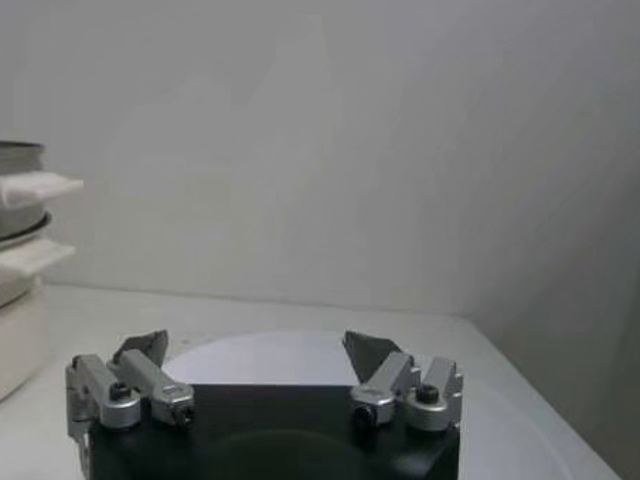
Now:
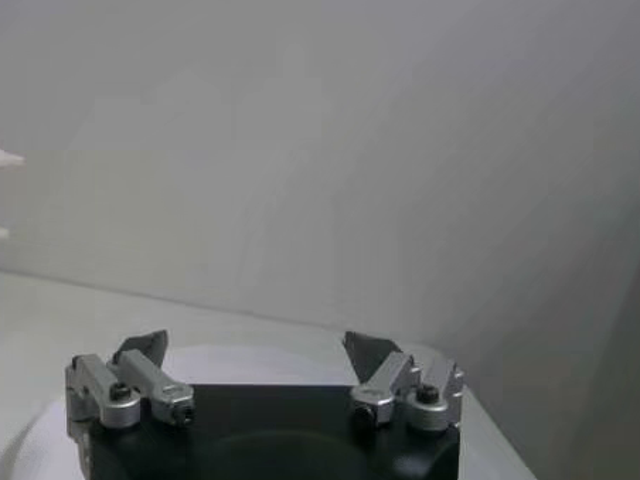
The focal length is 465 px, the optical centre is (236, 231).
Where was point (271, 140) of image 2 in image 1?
[292, 140]
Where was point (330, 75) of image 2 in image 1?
[343, 73]
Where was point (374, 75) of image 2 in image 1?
[384, 69]
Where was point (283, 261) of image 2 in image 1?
[315, 250]
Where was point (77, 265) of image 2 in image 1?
[123, 273]
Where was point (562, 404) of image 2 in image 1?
[593, 361]
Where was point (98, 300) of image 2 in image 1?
[147, 303]
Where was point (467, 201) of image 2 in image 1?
[484, 178]
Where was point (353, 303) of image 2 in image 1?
[383, 284]
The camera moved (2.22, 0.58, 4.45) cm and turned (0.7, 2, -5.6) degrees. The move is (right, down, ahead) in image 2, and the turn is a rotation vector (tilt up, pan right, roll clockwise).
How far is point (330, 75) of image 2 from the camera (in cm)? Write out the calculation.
Match in image 1: (343, 73)
Lens distortion: small
With the camera's turn undone = (343, 73) rotated by (-0.7, -2, 5.6) degrees = (340, 91)
Shift in y = 91 − 75 = 16 px
Pixels from centre = 91 − 231 = -140 px
Depth = (focal length × move down − pixels from centre × move ahead) / shift = (465 × 0.58 − (-140) × 4.45) / 16 = (269.7 − (-623)) / 16 = 892.7 / 16 = 55.8 cm
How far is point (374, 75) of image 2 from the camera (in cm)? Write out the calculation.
Match in image 1: (384, 69)
Lens distortion: small
With the camera's turn undone = (384, 69) rotated by (-0.7, -2, 5.6) degrees = (380, 91)
Shift in y = 91 − 75 = 16 px
Pixels from centre = 91 − 231 = -140 px
Depth = (focal length × move down − pixels from centre × move ahead) / shift = (465 × 0.58 − (-140) × 4.45) / 16 = (269.7 − (-623)) / 16 = 892.7 / 16 = 55.8 cm
